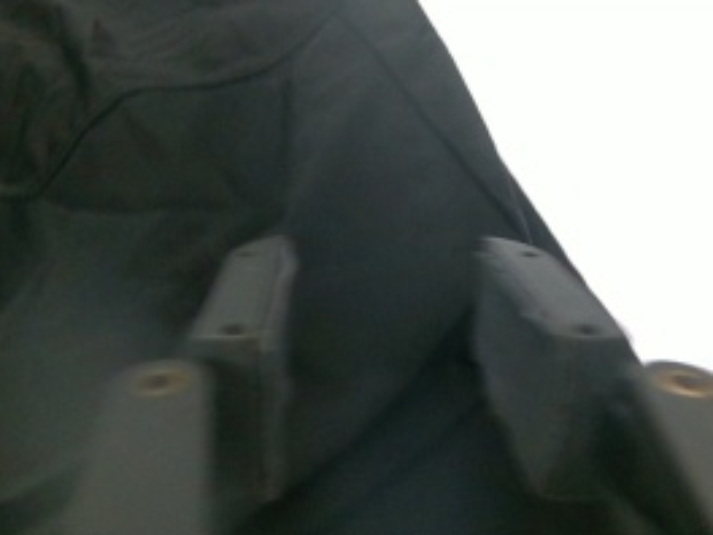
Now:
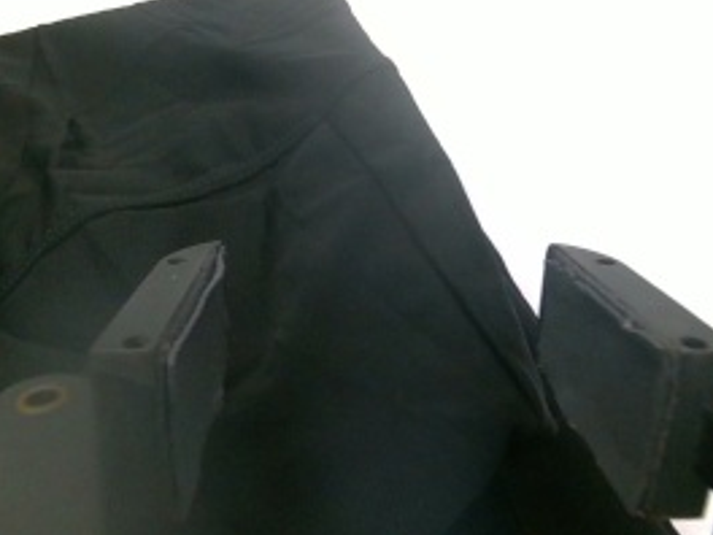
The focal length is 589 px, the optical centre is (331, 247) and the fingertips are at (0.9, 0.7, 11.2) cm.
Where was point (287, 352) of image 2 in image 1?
[308, 204]
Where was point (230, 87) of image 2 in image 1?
out of view
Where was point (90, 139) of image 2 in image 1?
[117, 37]
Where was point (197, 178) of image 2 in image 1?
[220, 69]
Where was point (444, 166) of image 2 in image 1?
[440, 49]
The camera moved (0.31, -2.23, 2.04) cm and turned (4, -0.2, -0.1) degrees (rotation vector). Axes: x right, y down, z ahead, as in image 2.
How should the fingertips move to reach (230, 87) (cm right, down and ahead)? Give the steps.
Match in image 1: out of view, so can't triangulate
Depth by eye: about 21.3 cm
Right of the camera = (x - centre x) * depth / focal length = (230 - 331) * 21.3 / 589 = -3.7 cm
Down from the camera = (y - centre y) * depth / focal length = (87 - 247) * 21.3 / 589 = -5.8 cm
From the fingertips = (right, down, depth) - fingertips = (-3.7, -5.8, 21.3) - (0.9, 0.7, 11.2) = (-4.6, -6.5, 10.1) cm
Is that point where the fingertips would close? no
